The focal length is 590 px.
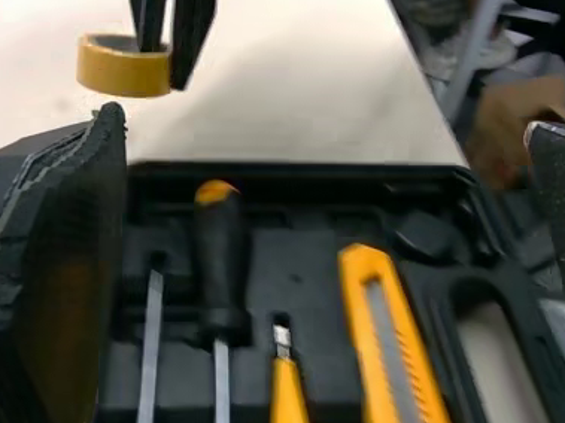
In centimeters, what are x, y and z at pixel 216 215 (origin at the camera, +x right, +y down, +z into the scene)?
(-3.1, 0.1, 28.0)

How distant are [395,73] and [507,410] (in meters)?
0.290

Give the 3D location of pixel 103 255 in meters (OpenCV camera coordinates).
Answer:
(-0.025, 0.006, 0.082)

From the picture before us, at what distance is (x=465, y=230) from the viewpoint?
302 mm

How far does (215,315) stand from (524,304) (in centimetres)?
13.8

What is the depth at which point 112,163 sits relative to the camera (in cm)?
8.8

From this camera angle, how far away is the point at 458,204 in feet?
1.039

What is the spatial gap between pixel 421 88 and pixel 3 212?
416mm

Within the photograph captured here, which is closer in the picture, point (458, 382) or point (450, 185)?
point (458, 382)

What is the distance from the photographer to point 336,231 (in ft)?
1.000

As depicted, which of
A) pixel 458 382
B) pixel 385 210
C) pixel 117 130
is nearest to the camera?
pixel 117 130

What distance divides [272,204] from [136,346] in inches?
4.34

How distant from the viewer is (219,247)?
0.878 ft

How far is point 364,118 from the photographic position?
40.6 centimetres

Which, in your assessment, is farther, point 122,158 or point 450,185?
point 450,185

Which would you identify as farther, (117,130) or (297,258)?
(297,258)

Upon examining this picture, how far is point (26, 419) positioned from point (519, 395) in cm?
22.5

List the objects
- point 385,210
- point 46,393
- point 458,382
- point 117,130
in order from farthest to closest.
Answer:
point 385,210
point 458,382
point 117,130
point 46,393

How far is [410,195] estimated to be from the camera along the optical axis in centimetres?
31.9

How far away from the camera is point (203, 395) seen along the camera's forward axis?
0.225 metres

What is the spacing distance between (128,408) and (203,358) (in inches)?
1.35

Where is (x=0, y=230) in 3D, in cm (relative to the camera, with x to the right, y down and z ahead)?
(-2.9, 0.2, 6.0)

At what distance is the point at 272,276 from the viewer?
27.2 cm
